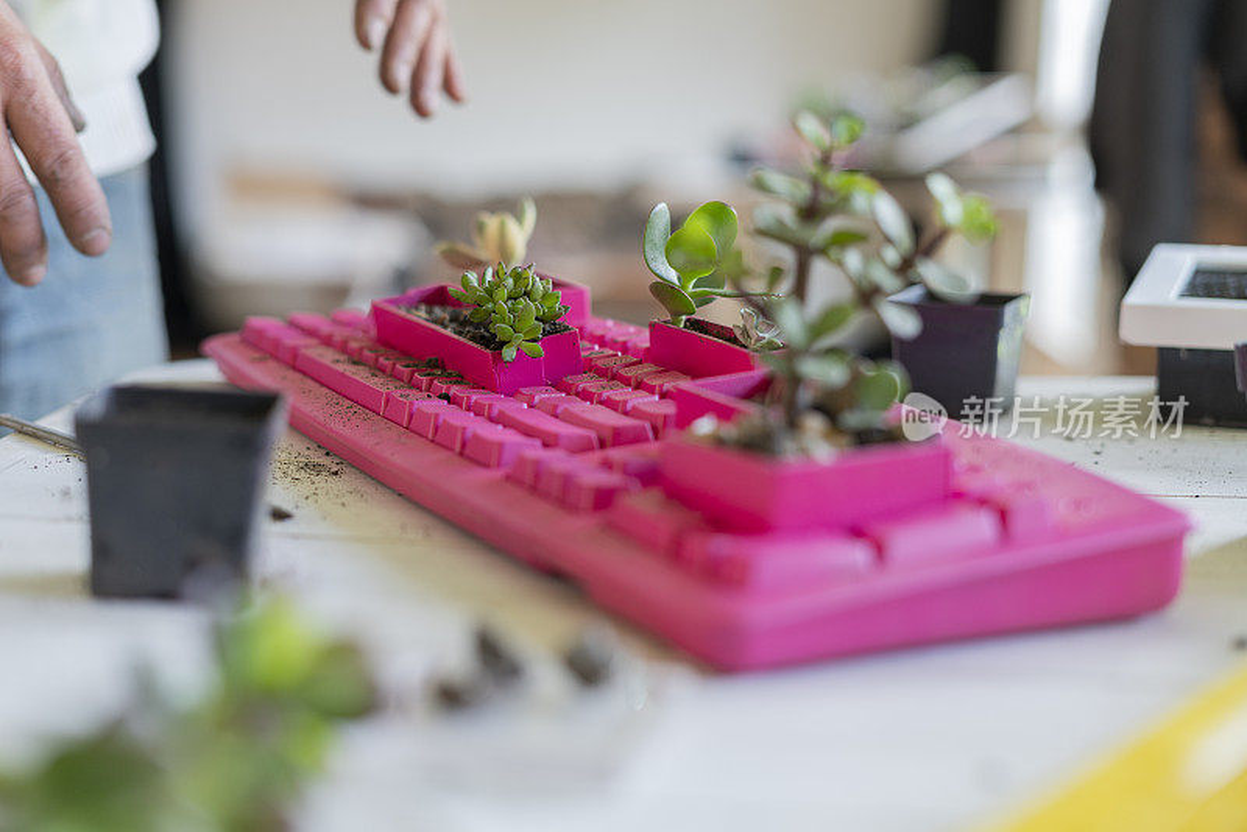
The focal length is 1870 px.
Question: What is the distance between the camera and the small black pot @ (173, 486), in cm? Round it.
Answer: 50 cm

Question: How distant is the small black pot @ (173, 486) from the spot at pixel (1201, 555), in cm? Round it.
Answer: 30 cm

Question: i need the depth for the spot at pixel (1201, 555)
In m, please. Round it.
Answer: 0.57 m

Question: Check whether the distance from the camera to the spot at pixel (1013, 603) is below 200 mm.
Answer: no

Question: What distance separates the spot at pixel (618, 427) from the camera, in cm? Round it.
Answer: 57 cm

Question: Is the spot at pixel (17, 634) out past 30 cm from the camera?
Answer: yes

